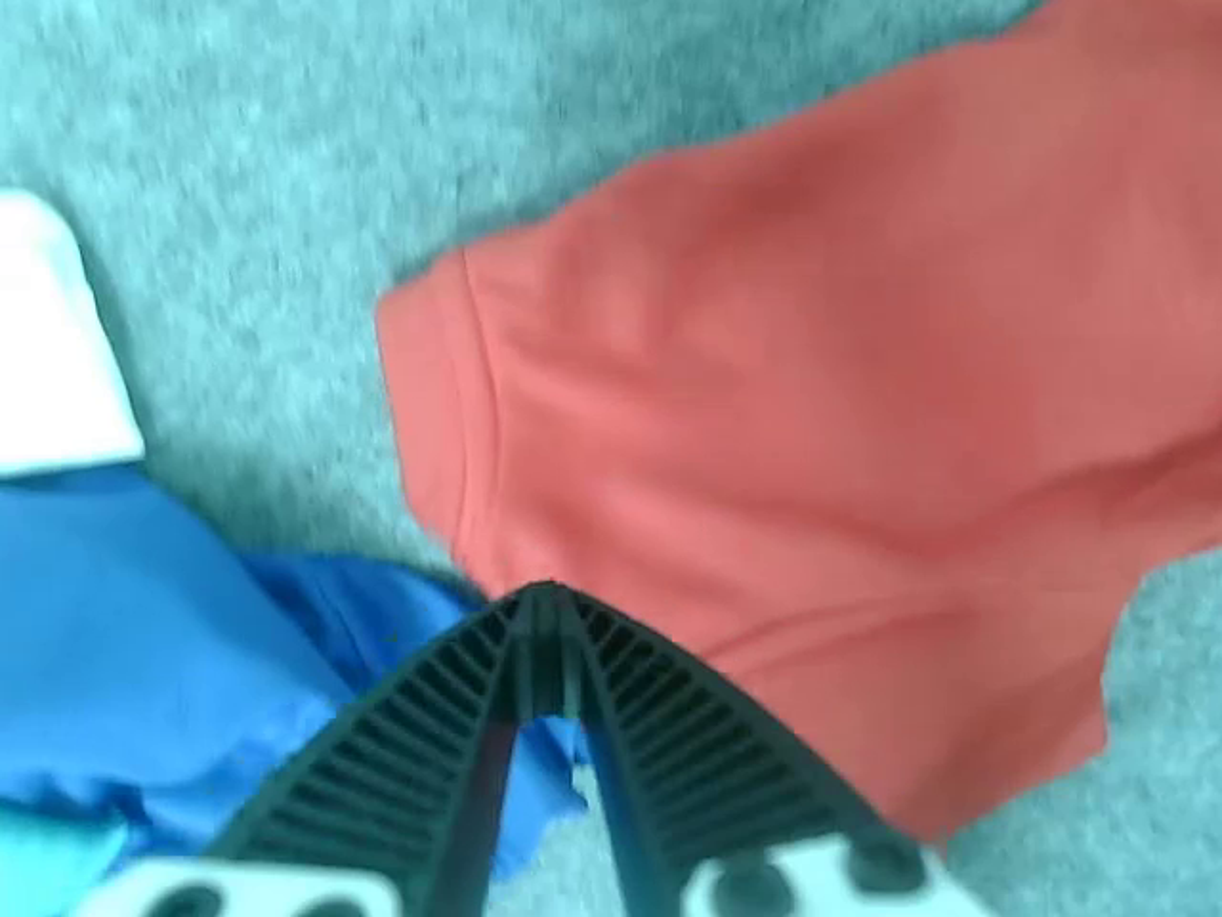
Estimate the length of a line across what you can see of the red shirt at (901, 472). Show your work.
True size ~ 19.3 cm
Endpoints: (767, 130), (1026, 787)
Apparent size = sqrt((1026 - 767)**2 + (787 - 130)**2) = 706 px
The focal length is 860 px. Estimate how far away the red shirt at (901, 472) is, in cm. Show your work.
Distance = focal length * true size / apparent size = 860 * 19.3 / 706 = 23.5 cm
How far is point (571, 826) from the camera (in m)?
0.254
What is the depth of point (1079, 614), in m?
0.233
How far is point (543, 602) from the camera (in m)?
0.127
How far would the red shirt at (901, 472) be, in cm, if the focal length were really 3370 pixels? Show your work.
Distance = focal length * true size / apparent size = 3370 * 19.3 / 706 = 92.1 cm
